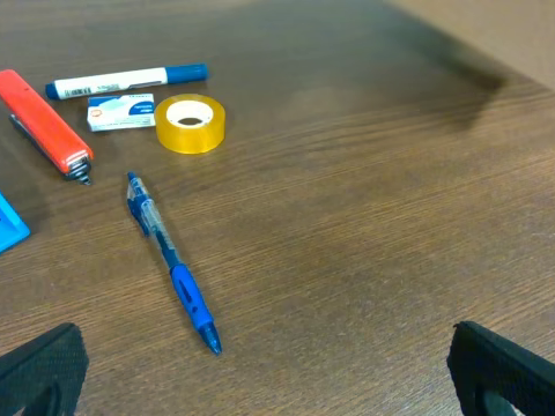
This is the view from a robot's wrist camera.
distance from the yellow tape roll at pixel column 191, row 114 to the blue pen at pixel column 141, row 206 is roughly 0.101 m
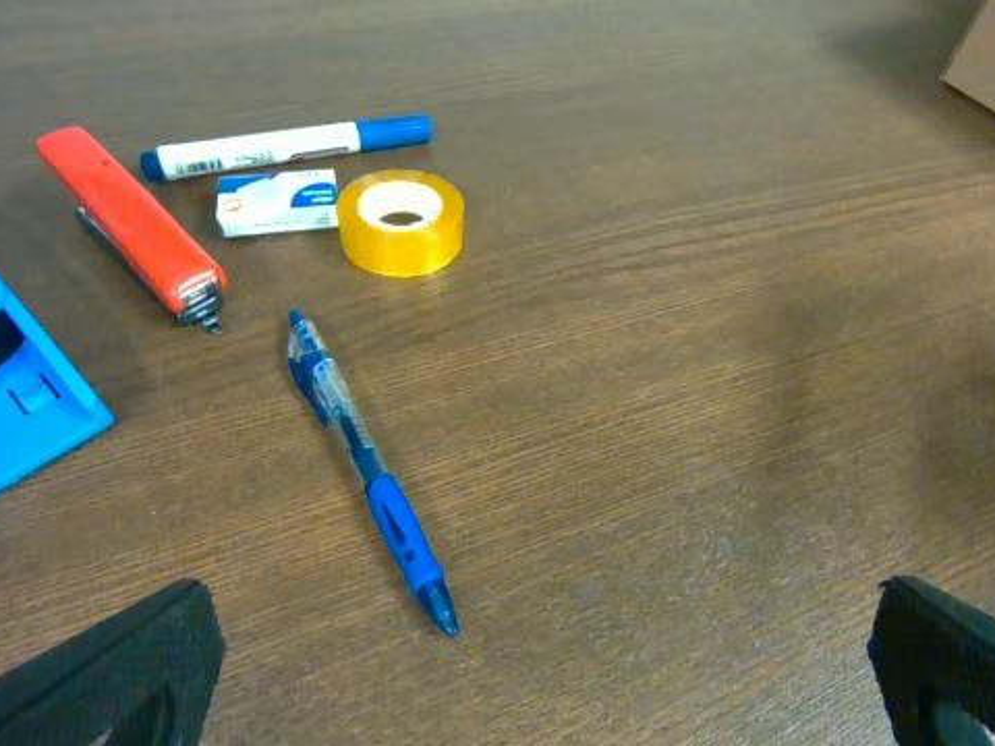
distance from the blue cap at pixel column 399, row 131 to the yellow tape roll at pixel column 399, row 206 is roughly 0.065 m
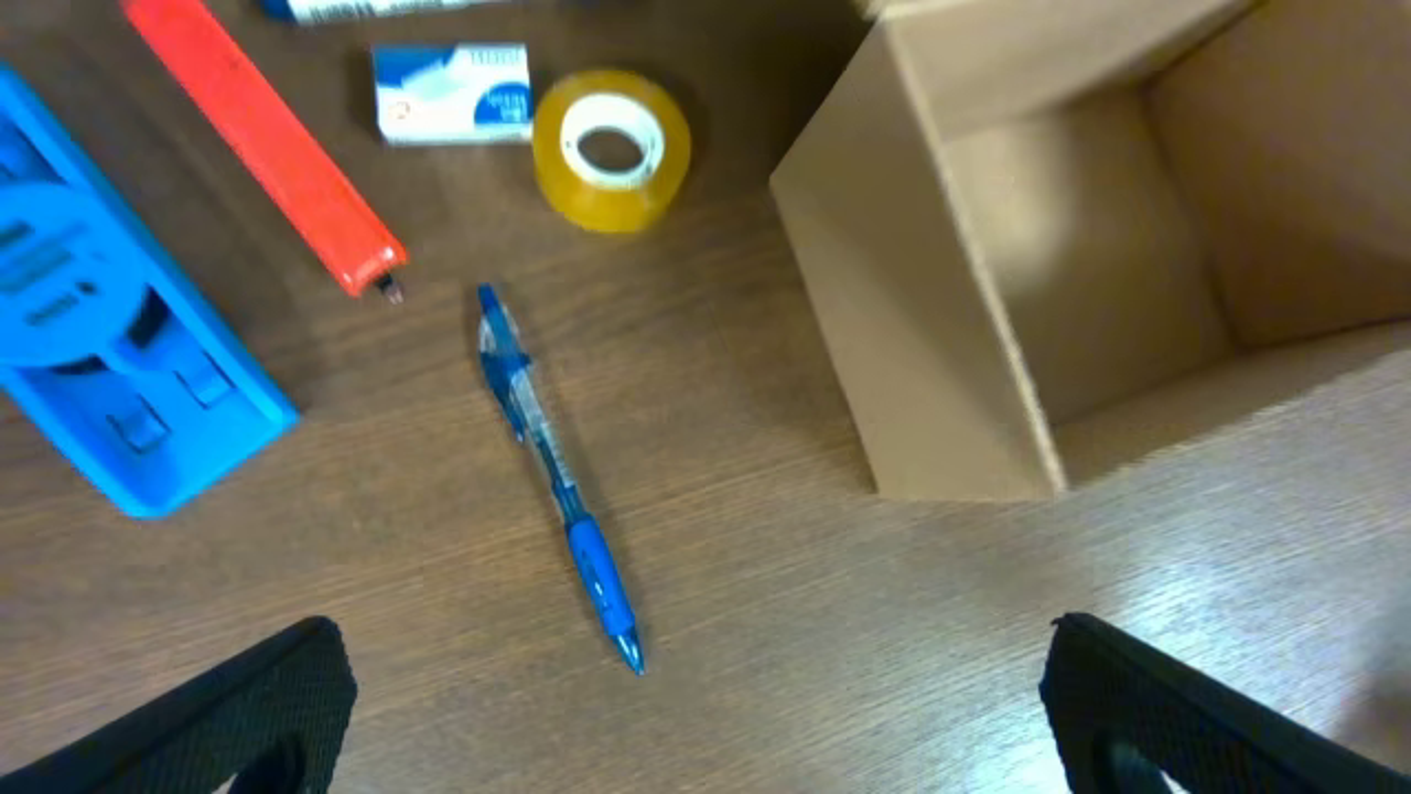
distance from the blue pen at pixel column 501, row 353 to the yellow tape roll at pixel column 605, row 199 is roughly 0.065 m
